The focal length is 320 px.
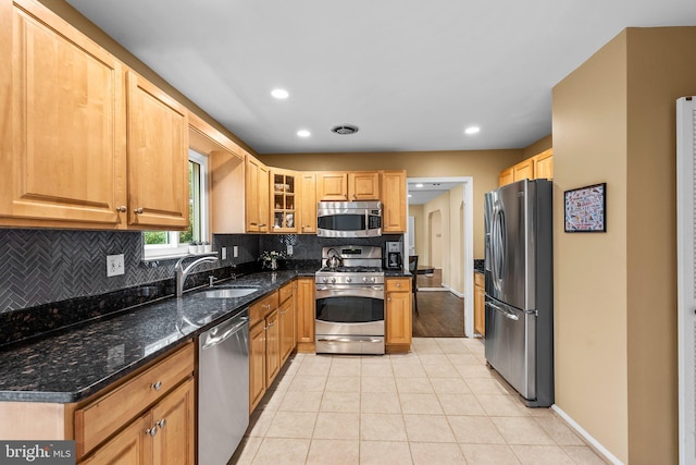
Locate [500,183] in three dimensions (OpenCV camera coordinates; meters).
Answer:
(1.98, -0.64, 4.11)

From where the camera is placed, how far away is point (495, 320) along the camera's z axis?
296cm

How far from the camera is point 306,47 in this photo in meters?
1.94

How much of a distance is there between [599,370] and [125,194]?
2826 millimetres

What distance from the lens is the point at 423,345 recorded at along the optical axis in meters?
3.91

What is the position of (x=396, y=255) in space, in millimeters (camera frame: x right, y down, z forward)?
(637, 300, 4164)

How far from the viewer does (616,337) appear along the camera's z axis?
1843mm

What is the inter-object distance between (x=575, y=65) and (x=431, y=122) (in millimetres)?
1255

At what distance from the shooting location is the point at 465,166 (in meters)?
4.21

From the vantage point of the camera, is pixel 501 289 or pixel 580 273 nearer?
pixel 580 273

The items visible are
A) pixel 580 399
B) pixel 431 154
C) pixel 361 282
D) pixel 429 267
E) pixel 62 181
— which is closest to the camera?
pixel 62 181

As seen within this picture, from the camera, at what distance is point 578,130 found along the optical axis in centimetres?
219

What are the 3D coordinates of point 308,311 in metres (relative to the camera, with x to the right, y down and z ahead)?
(-0.46, 0.92, 3.65)

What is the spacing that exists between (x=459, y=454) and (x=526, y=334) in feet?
3.46

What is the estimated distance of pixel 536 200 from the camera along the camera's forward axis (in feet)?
8.11

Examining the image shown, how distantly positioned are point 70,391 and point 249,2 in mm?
1750

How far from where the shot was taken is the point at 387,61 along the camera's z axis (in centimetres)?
210

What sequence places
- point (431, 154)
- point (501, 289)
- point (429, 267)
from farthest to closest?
point (429, 267), point (431, 154), point (501, 289)

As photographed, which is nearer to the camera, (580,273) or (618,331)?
(618,331)

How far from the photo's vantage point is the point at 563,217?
2.33m

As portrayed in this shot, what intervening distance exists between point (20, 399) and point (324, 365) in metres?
2.71

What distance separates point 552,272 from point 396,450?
1.73 m

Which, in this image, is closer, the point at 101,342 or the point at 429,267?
the point at 101,342
